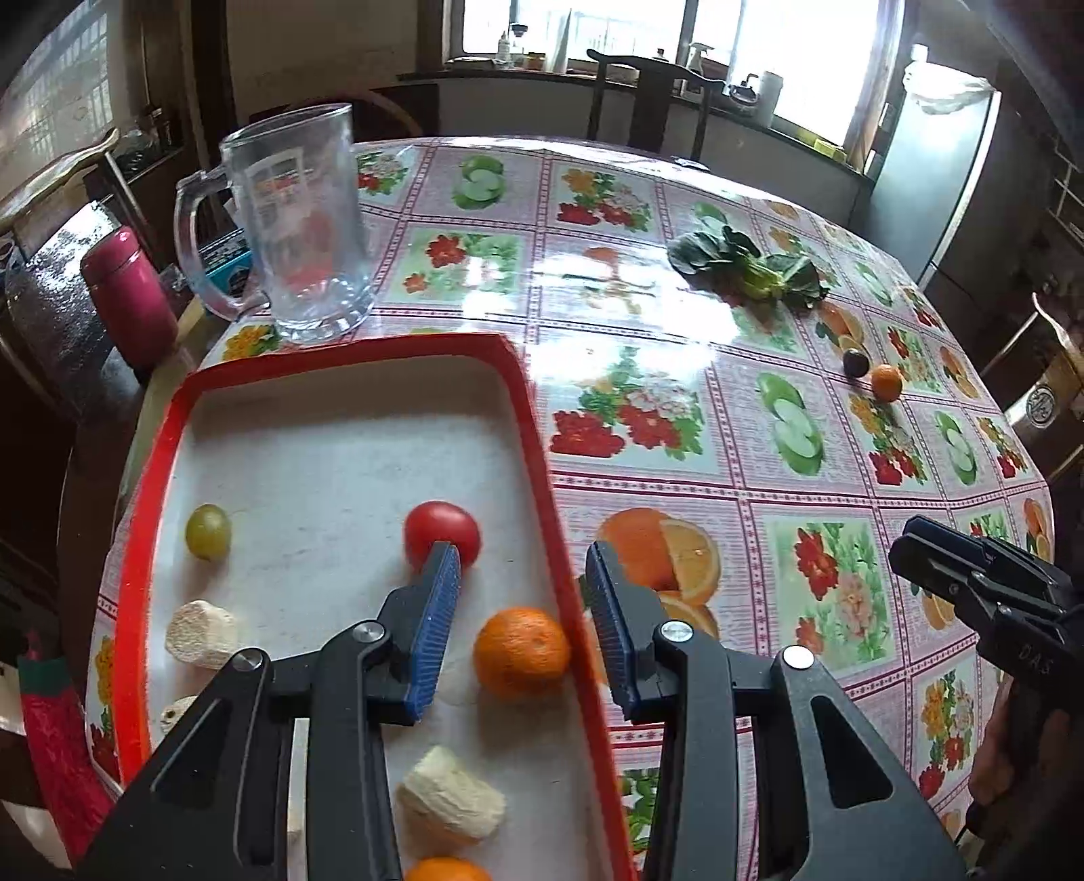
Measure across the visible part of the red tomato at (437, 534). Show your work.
Physical span ≈ 3.1 cm
Edges: (404, 535), (479, 533)
Apparent span = sqrt((479 - 404)^2 + (535 - 533)^2) = 75 px
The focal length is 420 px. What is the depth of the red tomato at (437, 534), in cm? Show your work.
Distance = focal length * physical span / apparent span = 420 * 3.1 / 75 = 17.4 cm
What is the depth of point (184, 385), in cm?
18.9
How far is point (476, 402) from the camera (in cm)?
22.7
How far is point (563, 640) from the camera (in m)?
0.138
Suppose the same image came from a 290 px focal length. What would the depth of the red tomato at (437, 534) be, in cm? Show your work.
Distance = focal length * physical span / apparent span = 290 * 3.1 / 75 = 12.0 cm
